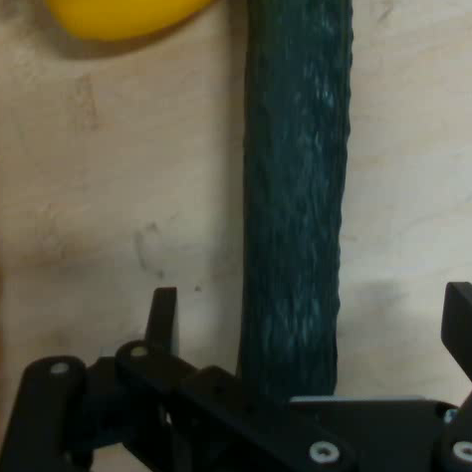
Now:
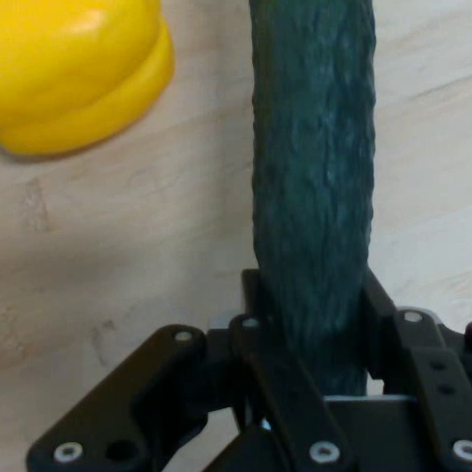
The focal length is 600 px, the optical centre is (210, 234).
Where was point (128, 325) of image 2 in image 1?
[172, 229]
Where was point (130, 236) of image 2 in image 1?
[180, 139]
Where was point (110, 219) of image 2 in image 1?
[160, 121]
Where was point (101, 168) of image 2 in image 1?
[154, 68]
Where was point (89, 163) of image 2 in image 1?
[142, 63]
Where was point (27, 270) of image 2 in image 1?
[72, 168]
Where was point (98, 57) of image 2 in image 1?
out of view
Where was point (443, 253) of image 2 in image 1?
out of view
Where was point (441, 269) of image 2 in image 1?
out of view
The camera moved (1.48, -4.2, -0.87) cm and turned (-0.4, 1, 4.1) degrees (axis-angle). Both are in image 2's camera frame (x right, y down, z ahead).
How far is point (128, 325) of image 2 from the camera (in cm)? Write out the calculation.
Match in image 1: (172, 229)
Lens distortion: small
Corrected for the turn = (172, 229) rotated by (0.4, -1, -4.1) degrees = (161, 228)
Parallax in y = 228 - 325 = -97 px
Pixels from centre = 228 - 234 = -6 px
Depth = (focal length * move down - pixels from centre * move ahead) / parallax = (600 * (-4.2) - (-6) * (-0.87)) / (-97) = (-2520 - 5.22) / (-97) = -2525.22 / (-97) = 26.0 cm
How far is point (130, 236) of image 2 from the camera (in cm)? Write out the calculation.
Match in image 1: (180, 139)
Lens distortion: small
Corrected for the turn = (180, 139) rotated by (0.4, -1, -4.1) degrees = (163, 137)
Parallax in y = 137 - 236 = -99 px
Pixels from centre = 137 - 234 = -97 px
Depth = (focal length * move down - pixels from centre * move ahead) / parallax = (600 * (-4.2) - (-97) * (-0.87)) / (-99) = (-2520 - 84.39) / (-99) = -2604.39 / (-99) = 26.3 cm
